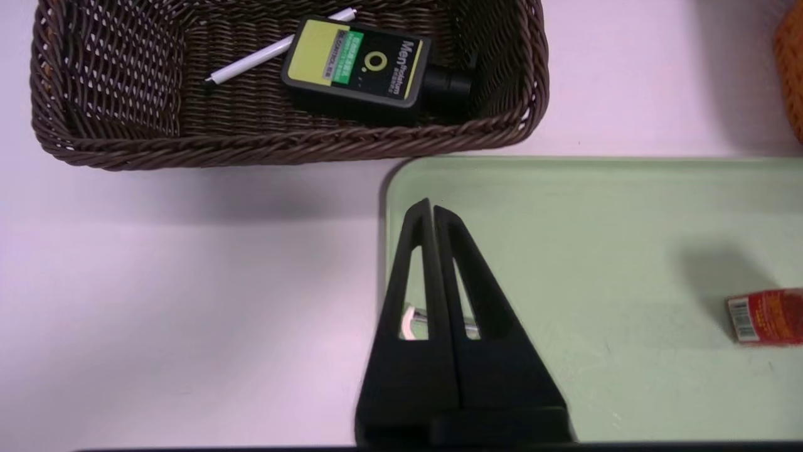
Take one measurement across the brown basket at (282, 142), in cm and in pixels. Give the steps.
True size ≈ 29.8 cm
Edges: (30, 85), (549, 85)
Size in pixels = 549 - 30 = 519 px
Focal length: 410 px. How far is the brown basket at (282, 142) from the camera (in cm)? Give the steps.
Distance = focal length * true size / size in pixels = 410 * 29.8 / 519 = 23.5 cm
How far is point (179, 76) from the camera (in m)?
0.33
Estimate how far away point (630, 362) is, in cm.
28.1
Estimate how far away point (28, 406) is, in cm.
28.8
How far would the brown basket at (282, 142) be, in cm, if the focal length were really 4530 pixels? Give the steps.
Distance = focal length * true size / size in pixels = 4530 * 29.8 / 519 = 260.1 cm
